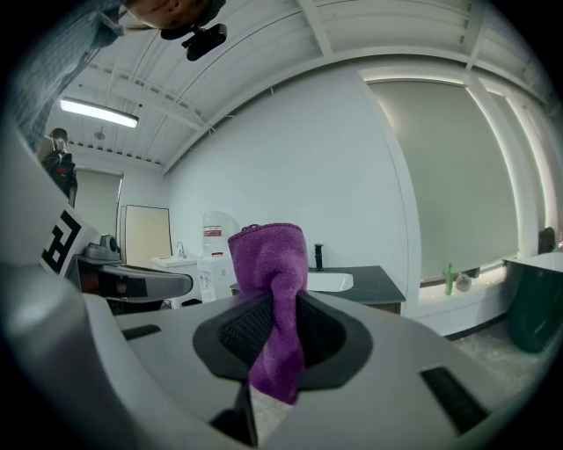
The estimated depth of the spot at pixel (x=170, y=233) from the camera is 93.4 inches.
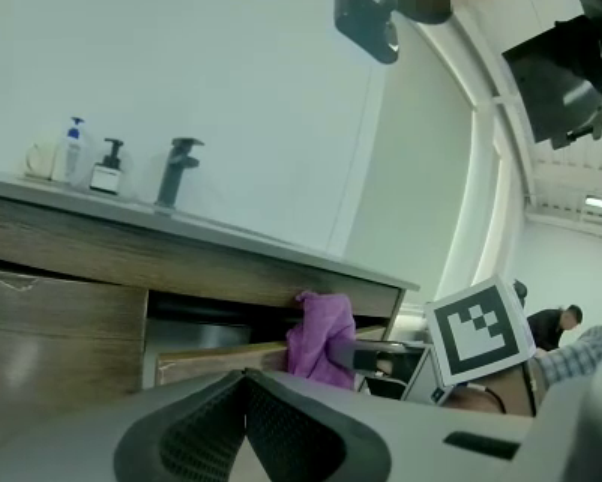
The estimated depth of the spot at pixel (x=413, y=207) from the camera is 55.3 inches.
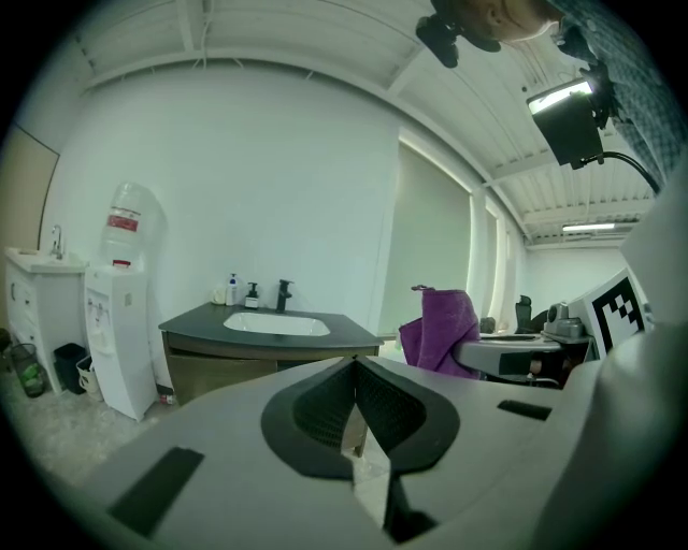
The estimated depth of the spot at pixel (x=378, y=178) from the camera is 46.5 inches.
